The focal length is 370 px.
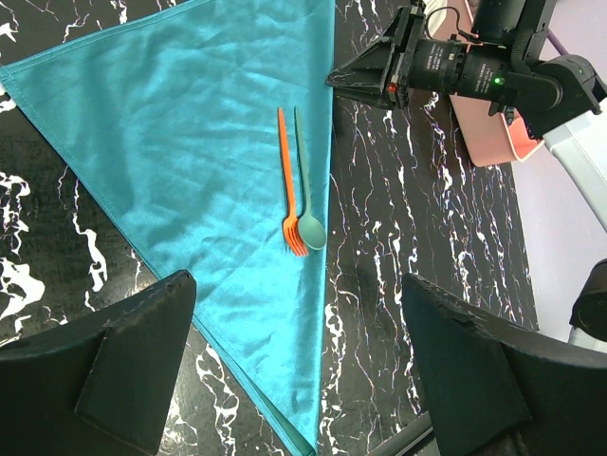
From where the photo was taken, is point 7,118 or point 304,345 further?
point 304,345

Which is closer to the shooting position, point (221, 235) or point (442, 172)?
point (221, 235)

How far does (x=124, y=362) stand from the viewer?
0.087 m

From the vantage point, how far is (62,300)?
295mm

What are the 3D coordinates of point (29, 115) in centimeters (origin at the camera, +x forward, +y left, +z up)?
(29.4, 22.1, 9.3)

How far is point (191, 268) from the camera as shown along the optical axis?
0.360m

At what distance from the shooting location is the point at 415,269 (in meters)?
0.566

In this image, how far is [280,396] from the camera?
0.402 m

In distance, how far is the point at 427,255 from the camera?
23.14 inches

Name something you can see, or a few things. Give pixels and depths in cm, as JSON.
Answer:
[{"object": "fork", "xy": [287, 180], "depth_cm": 43.6}, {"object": "spoon", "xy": [309, 224], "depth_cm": 44.5}]

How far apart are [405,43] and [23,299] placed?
45.1 centimetres

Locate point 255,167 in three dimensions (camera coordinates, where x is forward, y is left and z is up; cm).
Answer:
(41.5, 5.5, 7.1)

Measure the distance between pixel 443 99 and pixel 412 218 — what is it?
251mm

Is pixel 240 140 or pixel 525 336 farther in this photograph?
pixel 240 140

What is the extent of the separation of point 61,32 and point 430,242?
1.745 feet

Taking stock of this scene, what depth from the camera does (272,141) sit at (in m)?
0.432

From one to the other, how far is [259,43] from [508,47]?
0.272 m

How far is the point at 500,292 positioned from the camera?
714 mm
